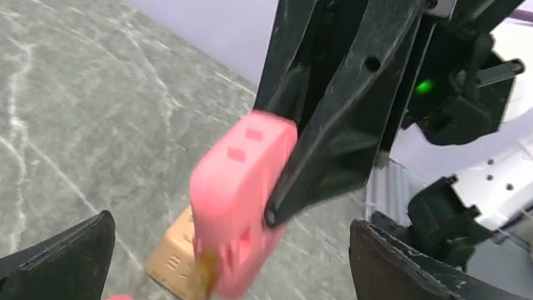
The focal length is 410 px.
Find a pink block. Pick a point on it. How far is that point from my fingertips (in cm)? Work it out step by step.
Where the fingertips would meet: pixel (230, 226), depth: about 14.9 cm
Pink block: pixel (232, 180), depth: about 13.1 cm
Ahead = object depth - fingertip depth = 13.1 - 14.9 = -1.8 cm
Right of the fingertips: about 0.2 cm
Down from the fingertips: about -1.7 cm
Straight-line distance = sqrt(ahead^2 + right^2 + down^2) = sqrt((-1.8)^2 + 0.2^2 + (-1.7)^2) = 2.5 cm
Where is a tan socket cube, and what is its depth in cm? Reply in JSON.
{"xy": [171, 259], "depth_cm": 35.8}
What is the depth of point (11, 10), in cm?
54.3
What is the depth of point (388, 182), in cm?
73.3
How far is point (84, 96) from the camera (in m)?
0.502
